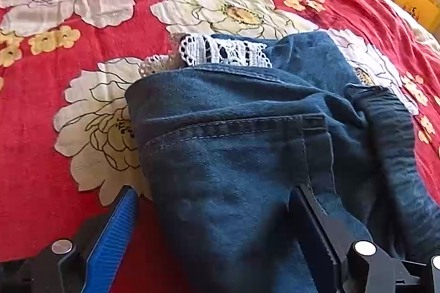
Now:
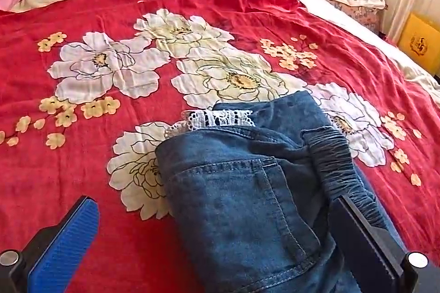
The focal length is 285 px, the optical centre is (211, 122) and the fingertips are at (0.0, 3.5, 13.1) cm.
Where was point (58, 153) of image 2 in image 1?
out of view
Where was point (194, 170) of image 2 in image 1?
[189, 131]
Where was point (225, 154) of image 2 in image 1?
[240, 106]
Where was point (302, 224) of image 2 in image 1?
[351, 223]
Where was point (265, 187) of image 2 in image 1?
[298, 168]
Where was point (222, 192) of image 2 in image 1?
[235, 174]
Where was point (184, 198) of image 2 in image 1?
[171, 177]
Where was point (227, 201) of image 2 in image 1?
[244, 190]
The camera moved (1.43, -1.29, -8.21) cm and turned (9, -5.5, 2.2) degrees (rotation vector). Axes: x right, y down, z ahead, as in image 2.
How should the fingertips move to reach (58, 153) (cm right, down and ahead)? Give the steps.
Same point in image 1: out of view, so can't triangulate
Depth by eye ≈ 25.1 cm
Right of the camera ≈ -15.0 cm
Down from the camera ≈ 3.1 cm
From the fingertips = (right, down, depth) − fingertips = (-15.0, 3.1, 25.1) − (0.0, 3.5, 13.1) = (-15.0, -0.4, 12.0) cm
Between the fingers? no
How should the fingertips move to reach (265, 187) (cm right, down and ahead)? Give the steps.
Same point in image 1: (298, 168)
Lens distortion: small
Corrected for the turn = (298, 168) rotated by (-9, 5.5, -2.2) degrees = (336, 214)
Parallax in x = 336 − 265 = 71 px
Pixels from centre = 336 − 211 = 125 px
Depth = (focal length × move right − pixels from centre × move ahead) / parallax = (285 × 1.43 − 125 × (-8.21)) / 71 = (407.55 − (-1026.25)) / 71 = 1433.8 / 71 = 20.2 cm
Right of the camera ≈ 3.9 cm
Down from the camera ≈ 4.8 cm
From the fingertips = (right, down, depth) − fingertips = (3.9, 4.8, 20.2) − (0.0, 3.5, 13.1) = (3.9, 1.3, 7.1) cm
Between the fingers? no
